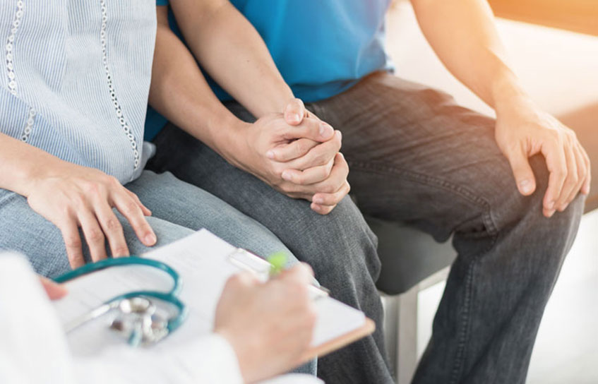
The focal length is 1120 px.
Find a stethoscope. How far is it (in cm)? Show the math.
Position in the image: (134, 304)
Endpoints: (54, 279), (183, 320)
Apparent size = √((183 - 54)² + (320 - 279)²) = 135 px
Physical size ≈ 13.0 cm
Distance = focal length · physical size / apparent size = 1120 · 13.0 / 135 = 107.9 cm
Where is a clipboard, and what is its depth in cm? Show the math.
Position in the image: (197, 294)
Endpoints: (53, 303), (372, 322)
Apparent size = √((372 - 53)² + (322 - 303)²) = 320 px
Physical size ≈ 31.8 cm
Distance = focal length · physical size / apparent size = 1120 · 31.8 / 320 = 111.3 cm
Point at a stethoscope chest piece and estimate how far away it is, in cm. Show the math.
Position in the image: (139, 321)
Endpoints: (114, 307), (164, 337)
Apparent size = √((164 - 114)² + (337 - 307)²) = 58 px
Physical size ≈ 5.5 cm
Distance = focal length · physical size / apparent size = 1120 · 5.5 / 58 = 106.2 cm
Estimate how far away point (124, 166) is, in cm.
152.1
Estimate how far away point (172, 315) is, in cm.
107.8
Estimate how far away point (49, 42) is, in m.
1.425
